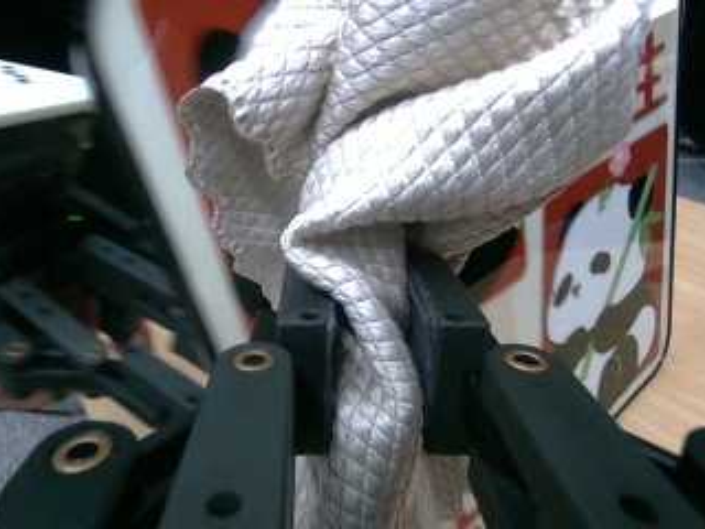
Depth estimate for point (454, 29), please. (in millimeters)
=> 72 mm
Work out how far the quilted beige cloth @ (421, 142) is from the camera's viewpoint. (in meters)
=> 0.076 m
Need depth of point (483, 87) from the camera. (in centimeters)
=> 7.4 cm
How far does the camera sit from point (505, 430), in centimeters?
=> 6.4 cm
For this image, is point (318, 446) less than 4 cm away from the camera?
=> No
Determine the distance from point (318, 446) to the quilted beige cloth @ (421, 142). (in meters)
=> 0.052 m
